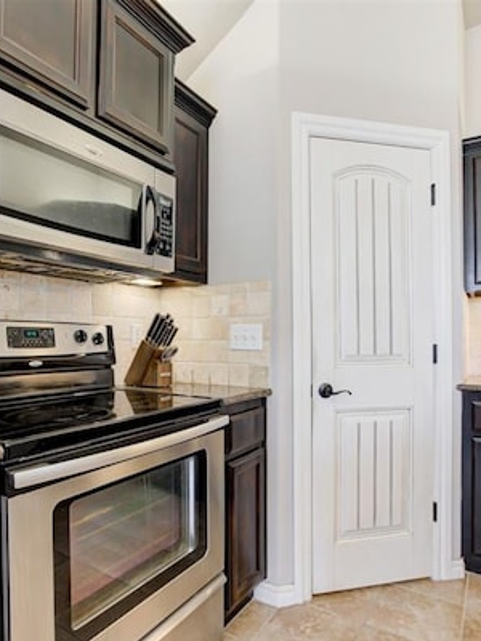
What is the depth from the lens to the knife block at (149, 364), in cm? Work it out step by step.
Edge pixels: (148, 340), (132, 387)
Real size across the line of sight ≈ 22.9 cm
Size in pixels = sqrt((148 - 132)^2 + (387 - 340)^2) = 50 px
Focal length ≈ 460 px
Distance from the camera = focal length * real size / size in pixels = 460 * 22.9 / 50 = 210.7 cm
